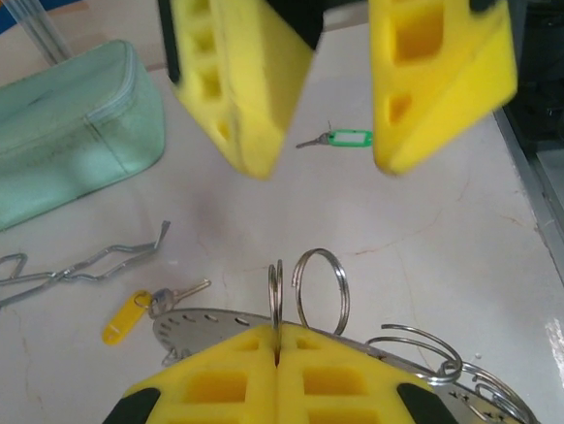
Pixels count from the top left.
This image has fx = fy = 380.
Operator: Distance, the counter seen at (427, 234) to the spot at pixel (15, 392)?
(A) 53.8 centimetres
(B) 20.4 centimetres
(C) 33.1 centimetres
(D) 12.5 centimetres
Robot: (C)
Operator: Distance, the spot at pixel (462, 267) to the spot at pixel (86, 377)?
(A) 45.4 centimetres
(B) 16.9 centimetres
(C) 27.7 centimetres
(D) 10.3 centimetres
Robot: (C)
Operator: Distance, the spot at pixel (9, 206) to the spot at pixel (218, 282)?
(A) 5.4 centimetres
(B) 16.7 centimetres
(C) 29.5 centimetres
(D) 9.5 centimetres
Robot: (C)
